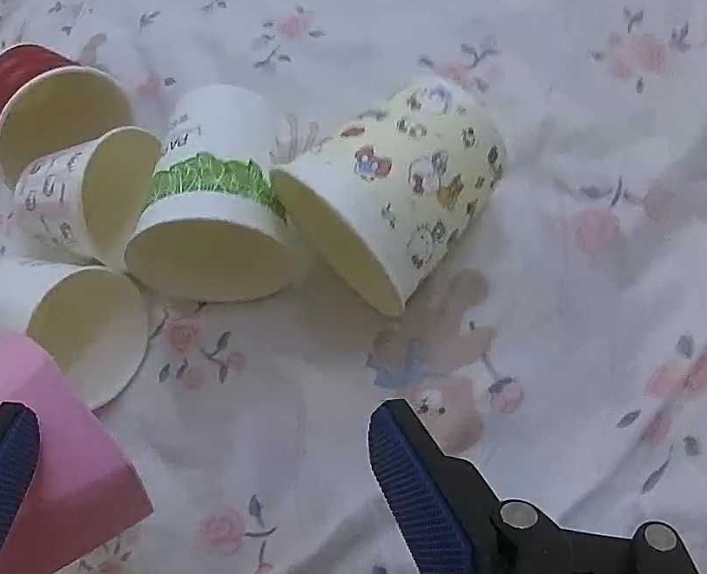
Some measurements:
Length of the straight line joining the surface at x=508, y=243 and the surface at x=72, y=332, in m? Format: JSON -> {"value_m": 0.196}
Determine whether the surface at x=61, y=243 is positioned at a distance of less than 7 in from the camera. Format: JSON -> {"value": false}
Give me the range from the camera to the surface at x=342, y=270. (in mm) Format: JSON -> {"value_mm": 218}
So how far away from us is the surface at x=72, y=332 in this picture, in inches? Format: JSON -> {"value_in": 8.7}
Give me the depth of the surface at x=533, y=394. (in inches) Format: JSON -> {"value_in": 7.4}
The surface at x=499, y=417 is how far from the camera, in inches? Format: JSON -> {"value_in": 7.4}
